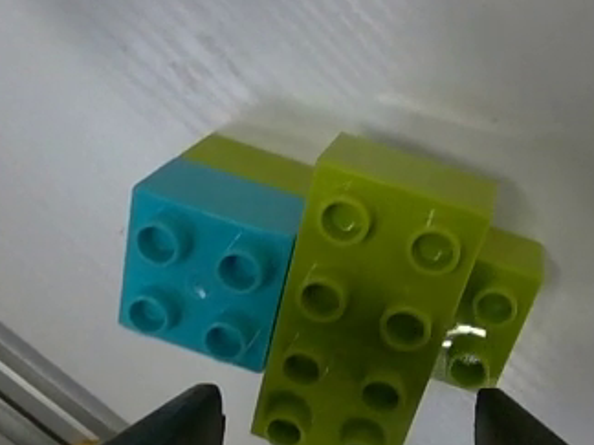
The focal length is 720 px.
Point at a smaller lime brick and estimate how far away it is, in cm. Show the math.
Position in the image: (501, 288)
Edges: (462, 388), (523, 236)
Size in the image = sqrt((523 - 462)^2 + (388 - 236)^2) = 164 px
True size: about 3.5 cm
Distance from the camera = focal length * true size / size in the image = 720 * 3.5 / 164 = 15.4 cm
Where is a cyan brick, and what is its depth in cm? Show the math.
Position in the image: (213, 233)
Edges: (182, 345), (224, 173)
Size in the image = sqrt((224 - 182)^2 + (345 - 173)^2) = 177 px
True size: about 3.5 cm
Distance from the camera = focal length * true size / size in the image = 720 * 3.5 / 177 = 14.2 cm
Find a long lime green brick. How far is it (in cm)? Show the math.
Position in the image: (396, 222)
Edges: (289, 280), (445, 334)
Size in the image = sqrt((445 - 289)^2 + (334 - 280)^2) = 165 px
True size: about 3.0 cm
Distance from the camera = focal length * true size / size in the image = 720 * 3.0 / 165 = 13.1 cm
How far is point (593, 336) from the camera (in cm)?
16.9
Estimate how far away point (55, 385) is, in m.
0.209
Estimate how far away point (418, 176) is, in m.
0.128
